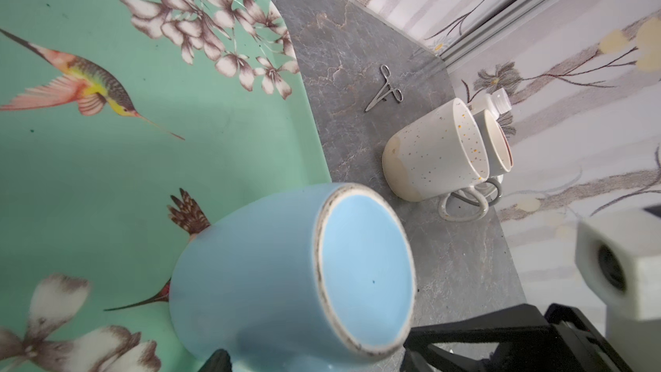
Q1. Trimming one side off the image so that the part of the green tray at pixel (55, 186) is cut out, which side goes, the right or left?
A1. left

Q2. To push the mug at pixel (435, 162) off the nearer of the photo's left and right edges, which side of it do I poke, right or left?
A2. left

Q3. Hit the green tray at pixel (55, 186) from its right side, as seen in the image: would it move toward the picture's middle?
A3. no

